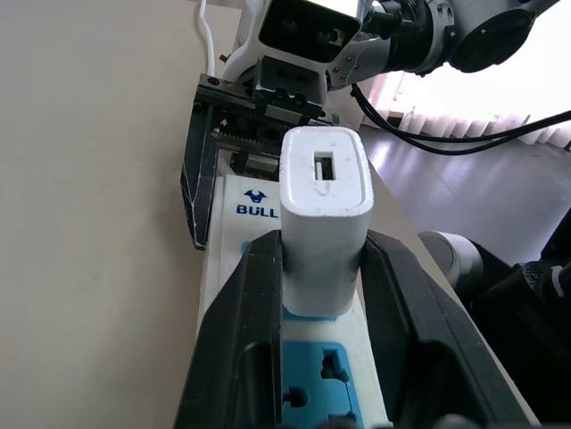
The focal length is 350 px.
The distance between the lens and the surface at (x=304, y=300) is 106mm.
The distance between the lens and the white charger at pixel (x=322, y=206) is 84mm.
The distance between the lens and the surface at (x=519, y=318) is 284mm.
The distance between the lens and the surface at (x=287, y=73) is 174mm.
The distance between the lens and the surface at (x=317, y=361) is 102mm.
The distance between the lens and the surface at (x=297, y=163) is 94mm.
